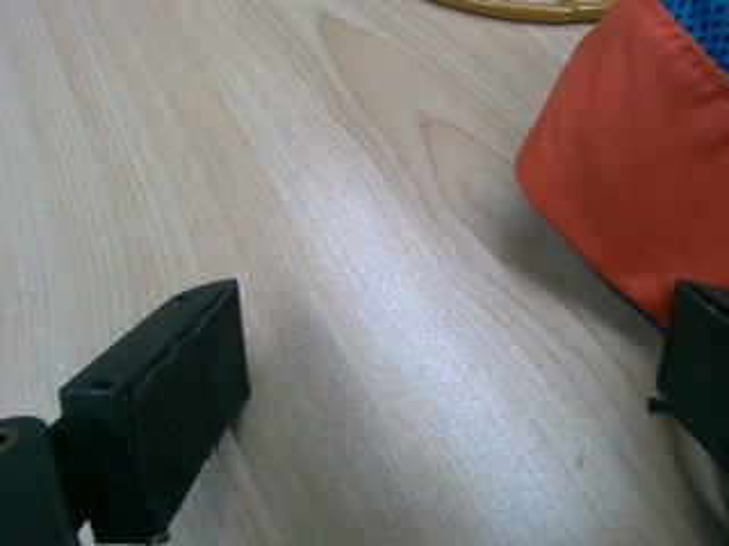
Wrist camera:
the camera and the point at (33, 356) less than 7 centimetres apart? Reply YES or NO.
NO.
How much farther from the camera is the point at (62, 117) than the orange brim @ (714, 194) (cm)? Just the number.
6.4
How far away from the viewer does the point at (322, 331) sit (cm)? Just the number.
10.7
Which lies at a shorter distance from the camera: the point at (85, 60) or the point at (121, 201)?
point at (121, 201)
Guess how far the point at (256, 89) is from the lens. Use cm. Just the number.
14.5
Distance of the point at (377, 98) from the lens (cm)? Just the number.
13.9
